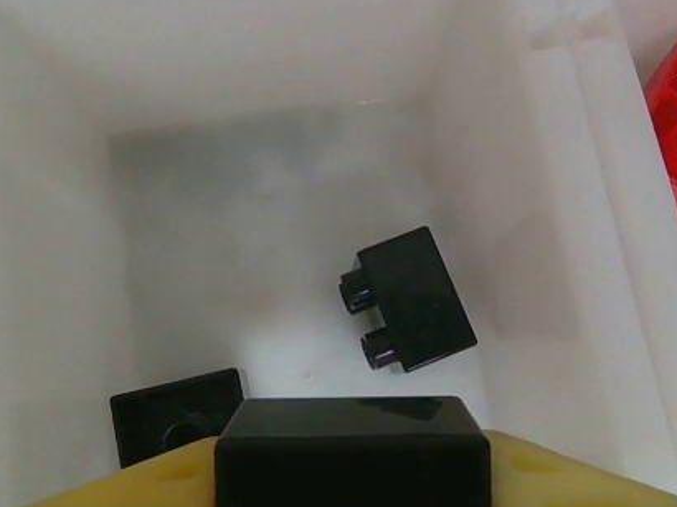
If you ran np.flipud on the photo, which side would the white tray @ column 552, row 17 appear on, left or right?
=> right
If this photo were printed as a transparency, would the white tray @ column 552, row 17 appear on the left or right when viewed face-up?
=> right
